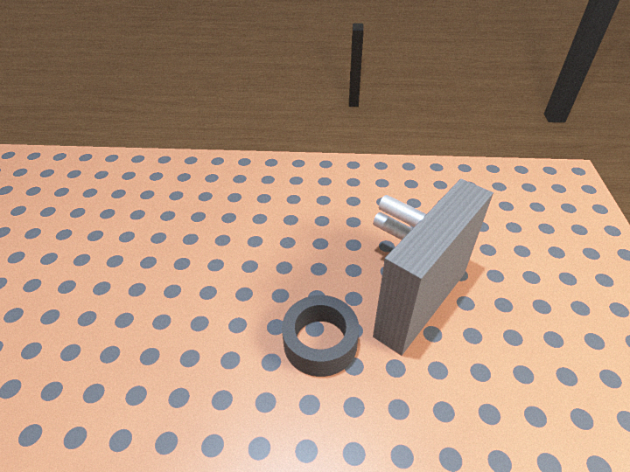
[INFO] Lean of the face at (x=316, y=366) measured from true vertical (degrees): 0°
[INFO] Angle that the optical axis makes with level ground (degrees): 46°
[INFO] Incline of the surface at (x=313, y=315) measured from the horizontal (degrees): 90°
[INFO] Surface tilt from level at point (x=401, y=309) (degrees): 90°
